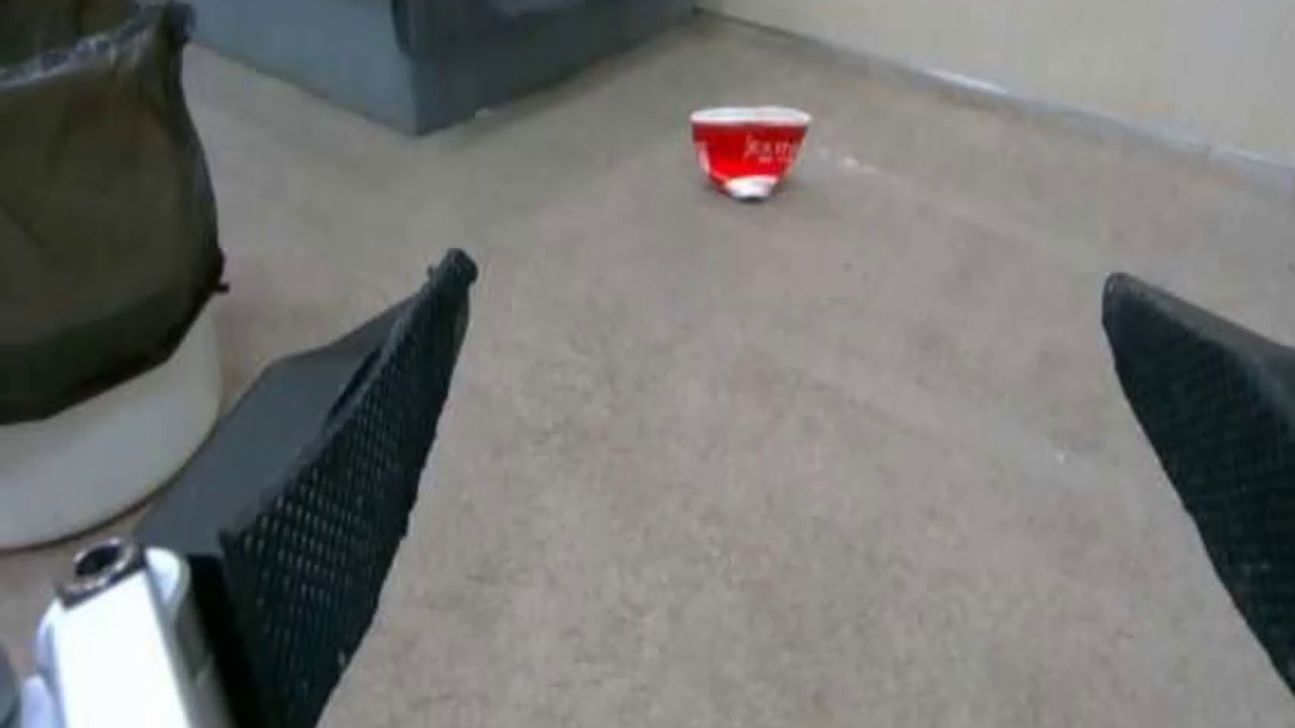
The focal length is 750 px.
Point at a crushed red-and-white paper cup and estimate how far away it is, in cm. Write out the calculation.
Location: (748, 146)
Edge pixels: (698, 153), (797, 153)
Span in the image = 797 - 698 = 99 px
Real span ~ 13.1 cm
Distance = focal length * real span / span in the image = 750 * 13.1 / 99 = 99.2 cm
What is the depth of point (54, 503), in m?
0.505
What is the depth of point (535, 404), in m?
0.668
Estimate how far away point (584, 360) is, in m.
0.719
